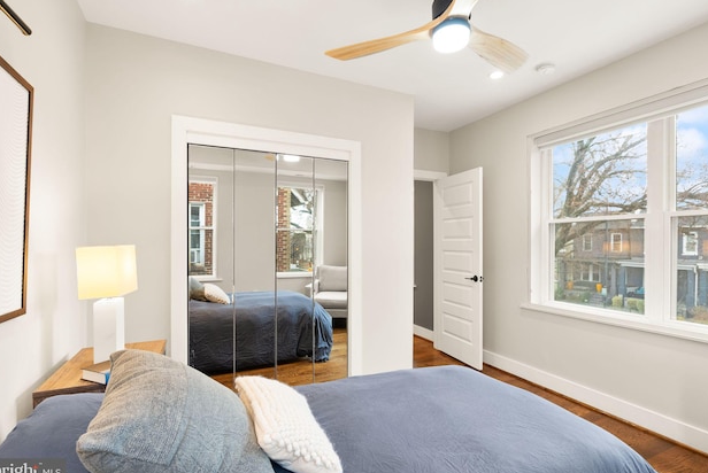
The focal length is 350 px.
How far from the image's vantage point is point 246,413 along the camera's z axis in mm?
1012

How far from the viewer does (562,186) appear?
3.26 m

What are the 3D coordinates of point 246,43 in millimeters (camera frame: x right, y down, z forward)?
(-753, -1356, 2432)

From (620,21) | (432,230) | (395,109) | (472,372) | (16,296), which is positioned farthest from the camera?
(432,230)

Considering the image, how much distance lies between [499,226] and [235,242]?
2690mm

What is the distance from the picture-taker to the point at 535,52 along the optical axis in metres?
2.52

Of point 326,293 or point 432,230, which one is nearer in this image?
point 326,293

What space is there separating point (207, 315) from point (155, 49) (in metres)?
1.87

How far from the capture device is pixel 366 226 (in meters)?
3.02

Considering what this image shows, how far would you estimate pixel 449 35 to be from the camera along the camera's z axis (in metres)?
1.69

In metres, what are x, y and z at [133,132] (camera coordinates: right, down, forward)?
(-1.45, -0.69, 2.29)

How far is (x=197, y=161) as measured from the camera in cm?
247

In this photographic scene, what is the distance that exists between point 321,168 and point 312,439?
7.33ft

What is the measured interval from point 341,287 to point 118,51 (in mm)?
2288

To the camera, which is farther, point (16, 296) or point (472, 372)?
point (472, 372)

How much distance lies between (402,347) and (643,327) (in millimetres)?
1796

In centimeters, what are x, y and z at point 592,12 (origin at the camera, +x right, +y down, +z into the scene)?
(143, -134, 207)

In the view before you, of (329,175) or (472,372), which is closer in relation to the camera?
(472,372)

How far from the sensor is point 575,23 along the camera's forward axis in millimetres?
2181

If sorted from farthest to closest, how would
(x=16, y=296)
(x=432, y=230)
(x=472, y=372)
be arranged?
(x=432, y=230) > (x=472, y=372) > (x=16, y=296)

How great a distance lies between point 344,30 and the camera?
2.28 metres

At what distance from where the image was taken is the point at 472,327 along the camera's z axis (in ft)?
11.9

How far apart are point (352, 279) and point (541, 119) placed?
2.30m
